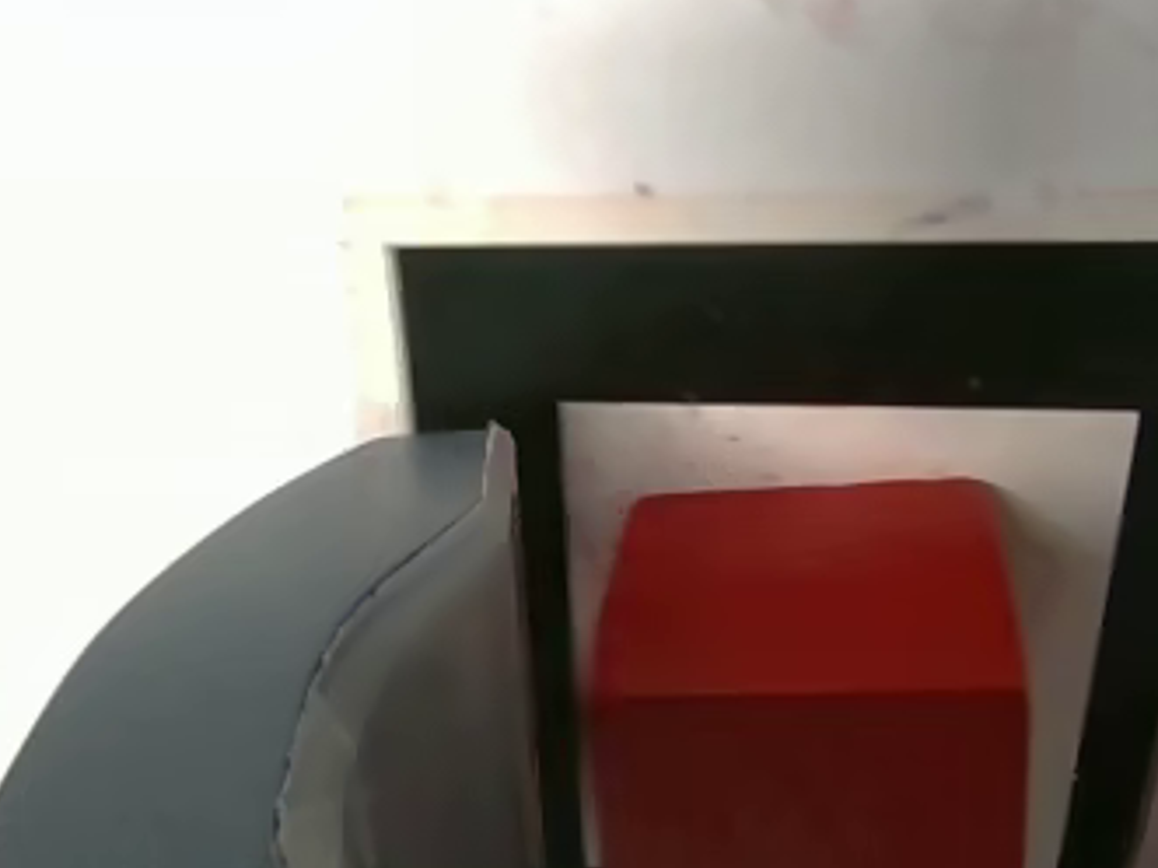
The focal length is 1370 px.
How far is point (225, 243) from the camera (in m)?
0.152
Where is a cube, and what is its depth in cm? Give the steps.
Location: (806, 733)
Edges: (589, 746), (1026, 728)
Apparent size = √((1026 - 589)² + (746 - 728)²) = 437 px
True size ≈ 3.9 cm
Depth = focal length × true size / apparent size = 1370 × 3.9 / 437 = 12.2 cm
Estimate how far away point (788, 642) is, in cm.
12.8
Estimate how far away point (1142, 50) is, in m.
0.125
